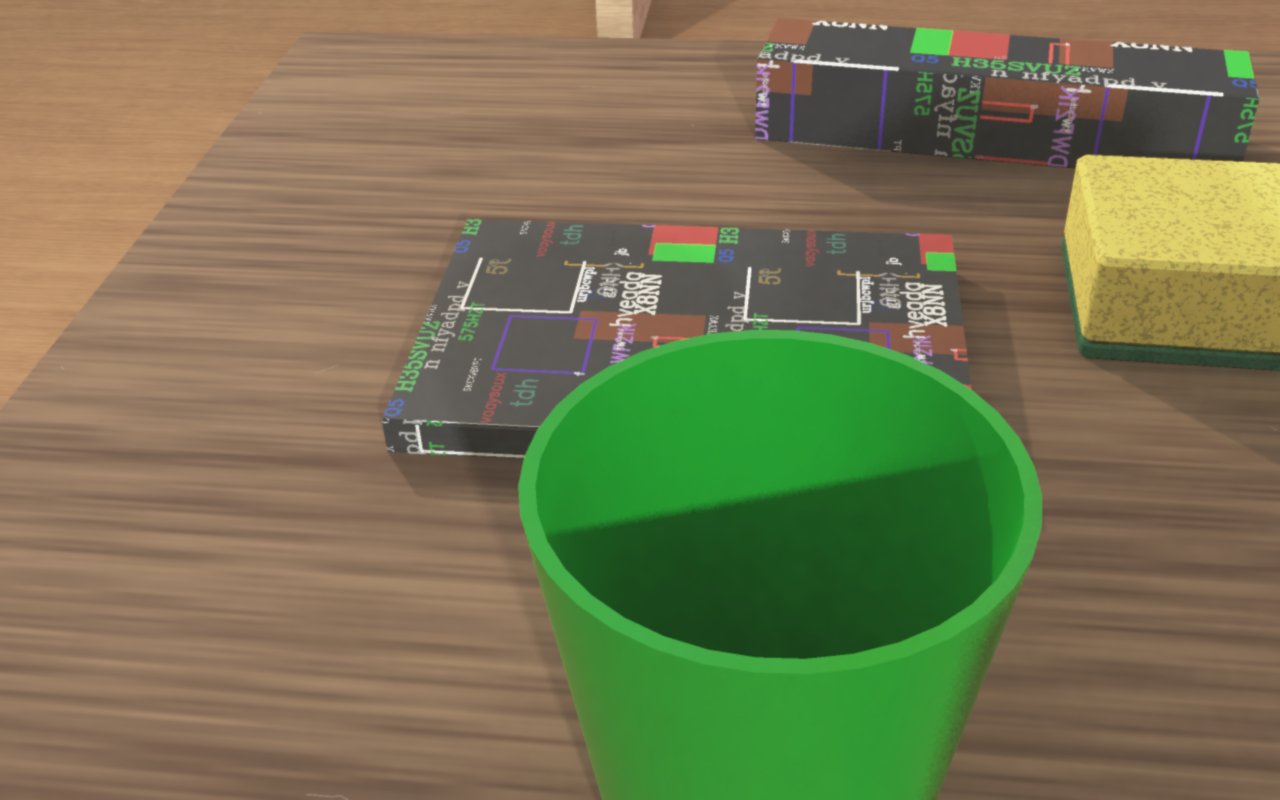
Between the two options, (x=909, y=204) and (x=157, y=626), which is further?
(x=909, y=204)

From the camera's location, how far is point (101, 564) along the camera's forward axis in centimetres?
38.7

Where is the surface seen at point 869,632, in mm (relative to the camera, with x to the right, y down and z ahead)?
(51, 51, 301)

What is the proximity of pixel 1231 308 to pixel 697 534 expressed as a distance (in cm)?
22.7

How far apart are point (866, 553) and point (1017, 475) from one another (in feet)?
0.190

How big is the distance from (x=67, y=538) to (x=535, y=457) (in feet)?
0.693

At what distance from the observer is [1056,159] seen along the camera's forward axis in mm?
554

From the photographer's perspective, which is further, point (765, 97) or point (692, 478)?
point (765, 97)

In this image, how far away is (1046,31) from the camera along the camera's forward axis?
2.802m

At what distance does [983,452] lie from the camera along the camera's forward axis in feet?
0.836

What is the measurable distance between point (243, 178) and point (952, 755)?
418 millimetres

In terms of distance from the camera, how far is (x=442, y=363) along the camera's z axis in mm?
438

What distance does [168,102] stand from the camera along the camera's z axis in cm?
265.3

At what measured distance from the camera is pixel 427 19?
295.2 centimetres

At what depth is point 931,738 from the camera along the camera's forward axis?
0.234 metres

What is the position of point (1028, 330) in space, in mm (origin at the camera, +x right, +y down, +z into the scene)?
(133, -24, 465)

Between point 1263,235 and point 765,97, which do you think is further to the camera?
point 765,97
